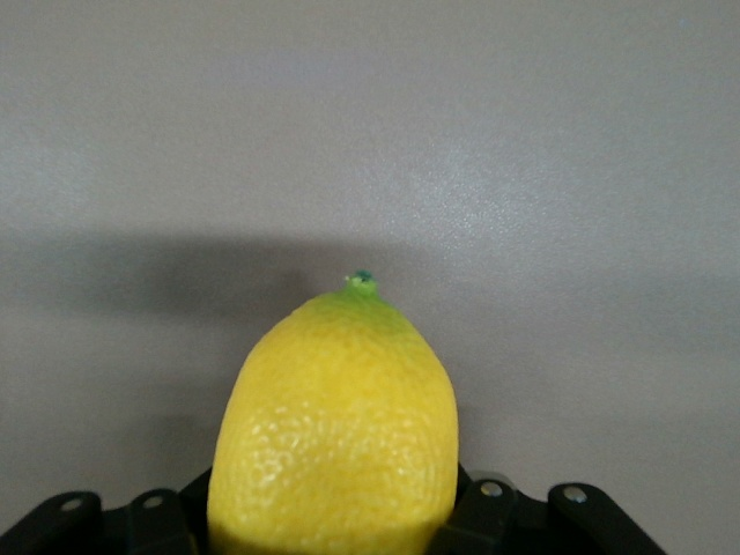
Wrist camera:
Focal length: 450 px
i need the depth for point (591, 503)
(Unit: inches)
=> 3.9 in.
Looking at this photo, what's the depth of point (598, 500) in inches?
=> 4.0 in.
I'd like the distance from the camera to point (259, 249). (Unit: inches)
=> 6.7 in.
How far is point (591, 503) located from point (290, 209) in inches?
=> 5.1 in.
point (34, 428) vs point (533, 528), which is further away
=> Point (34, 428).
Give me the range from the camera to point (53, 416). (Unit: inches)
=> 6.8 in.
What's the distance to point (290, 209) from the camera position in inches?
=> 6.6 in.
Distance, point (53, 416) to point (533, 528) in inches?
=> 6.9 in.
